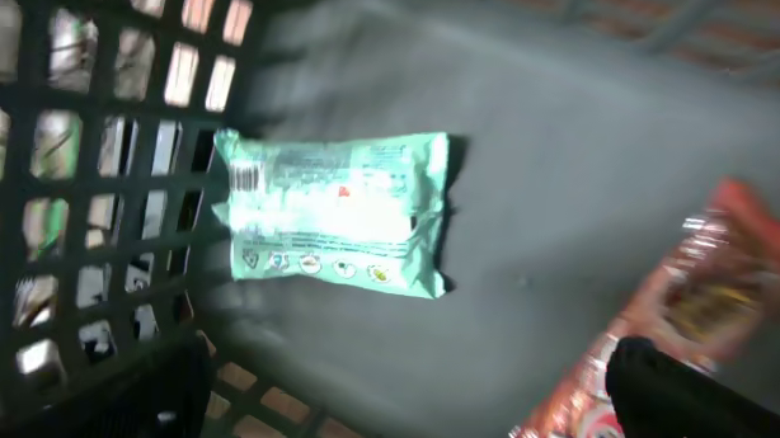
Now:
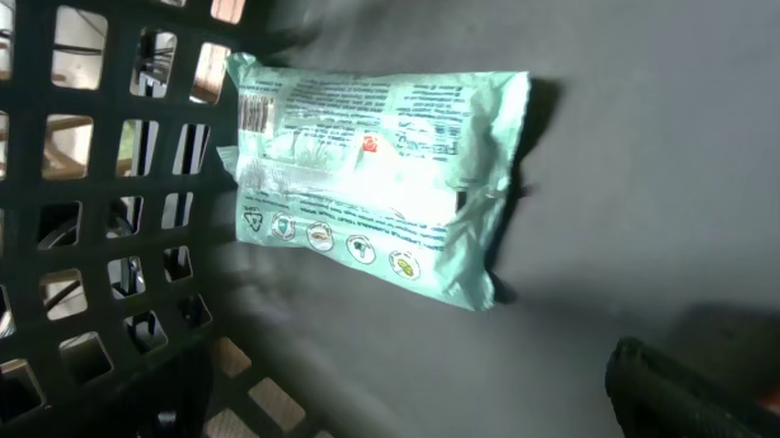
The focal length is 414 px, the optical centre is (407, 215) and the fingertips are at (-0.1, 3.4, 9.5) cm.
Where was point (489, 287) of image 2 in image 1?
[440, 280]
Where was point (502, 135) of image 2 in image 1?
[433, 175]
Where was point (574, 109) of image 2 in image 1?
[479, 153]
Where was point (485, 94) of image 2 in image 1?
[420, 149]
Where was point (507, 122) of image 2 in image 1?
[436, 166]
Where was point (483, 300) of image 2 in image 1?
[436, 289]
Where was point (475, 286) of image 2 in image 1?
[430, 280]
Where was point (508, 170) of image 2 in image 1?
[441, 198]
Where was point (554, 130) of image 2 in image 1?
[467, 168]
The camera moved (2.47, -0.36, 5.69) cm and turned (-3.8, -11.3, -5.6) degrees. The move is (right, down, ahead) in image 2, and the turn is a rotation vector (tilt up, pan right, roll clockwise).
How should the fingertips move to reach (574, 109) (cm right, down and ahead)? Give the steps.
In image 1: (479, 153)
Lens distortion: small
Corrected for the turn = (479, 153) rotated by (3.8, 11.3, 5.6) degrees = (576, 132)
Shift in y = 132 - 109 = 23 px
Pixels from centre = 132 - 215 = -83 px
Depth = (focal length * move down - pixels from centre * move ahead) / shift = (414 * (-0.36) - (-83) * 5.69) / 23 = (-149.04 - (-472.27)) / 23 = 323.23 / 23 = 14.1 cm
Right of the camera = (x - centre x) * depth / focal length = (574 - 407) * 14.1 / 414 = 5.7 cm
Down from the camera = (y - centre y) * depth / focal length = (109 - 215) * 14.1 / 414 = -3.6 cm
From the fingertips = (right, down, depth) - fingertips = (5.7, -3.6, 14.1) - (-0.1, 3.4, 9.5) = (5.8, -7.0, 4.6) cm
Is that point where the fingertips would close? no
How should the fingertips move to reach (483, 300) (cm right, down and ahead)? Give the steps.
In image 1: (436, 289)
Lens distortion: small
Corrected for the turn = (436, 289) rotated by (3.8, 11.3, 5.6) degrees = (513, 269)
Shift in y = 269 - 300 = -31 px
Pixels from centre = 269 - 215 = 54 px
Depth = (focal length * move down - pixels from centre * move ahead) / shift = (414 * (-0.36) - 54 * 5.69) / (-31) = (-149.04 - 307.26) / (-31) = -456.3 / (-31) = 14.7 cm
Right of the camera = (x - centre x) * depth / focal length = (483 - 407) * 14.7 / 414 = 2.7 cm
Down from the camera = (y - centre y) * depth / focal length = (300 - 215) * 14.7 / 414 = 3.0 cm
From the fingertips = (right, down, depth) - fingertips = (2.7, 3.0, 14.7) - (-0.1, 3.4, 9.5) = (2.8, -0.4, 5.2) cm
Is that point where the fingertips would close? no
